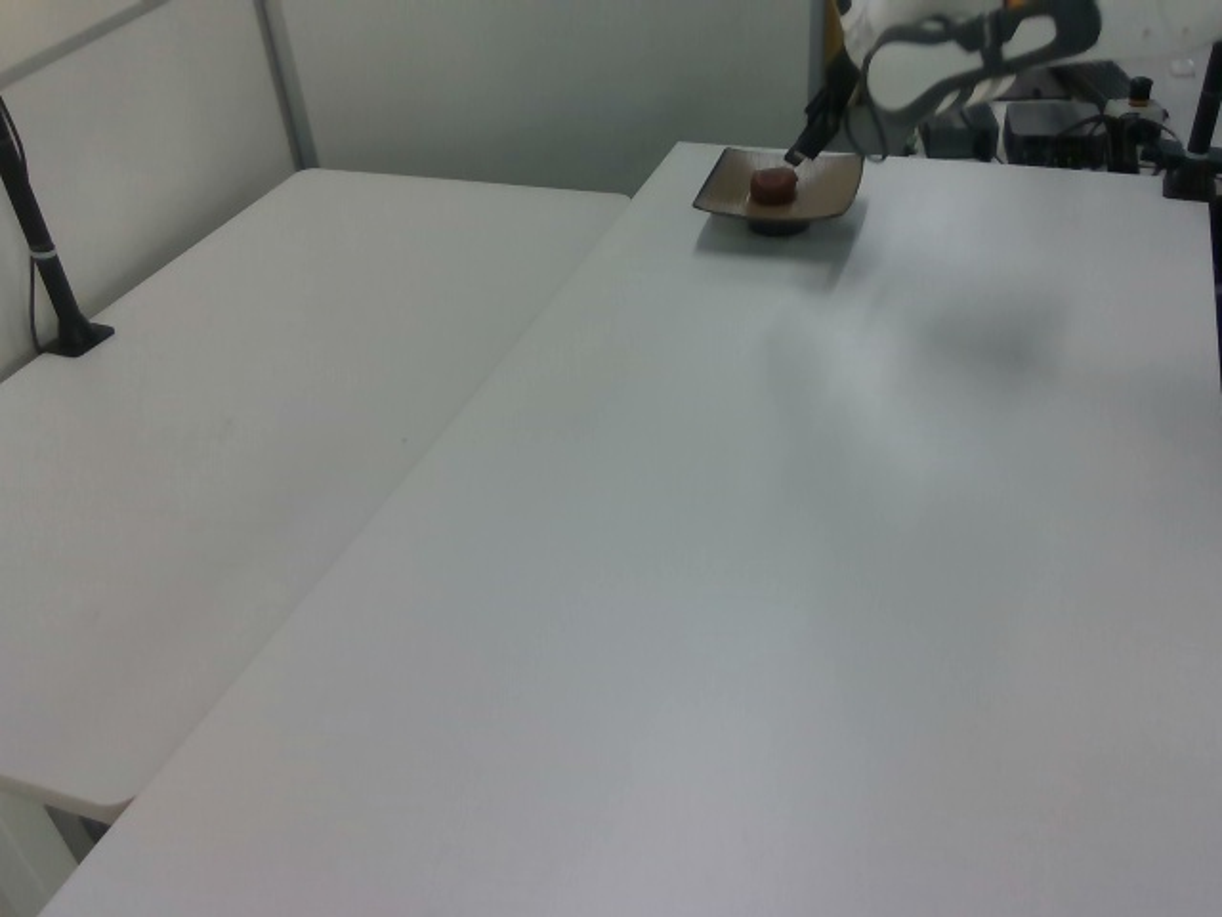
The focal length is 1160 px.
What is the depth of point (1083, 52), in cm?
108.2
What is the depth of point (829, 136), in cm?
141.0
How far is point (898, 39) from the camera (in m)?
1.198
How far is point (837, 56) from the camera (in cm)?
138.2
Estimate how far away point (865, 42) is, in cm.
132.2
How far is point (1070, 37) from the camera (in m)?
1.072
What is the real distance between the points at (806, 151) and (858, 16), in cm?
17.2
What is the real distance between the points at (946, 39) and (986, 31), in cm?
4.4
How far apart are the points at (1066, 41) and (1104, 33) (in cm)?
3.3
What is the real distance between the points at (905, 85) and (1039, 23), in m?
0.148
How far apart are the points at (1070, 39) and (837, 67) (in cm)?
35.2
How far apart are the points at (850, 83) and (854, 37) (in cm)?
5.6
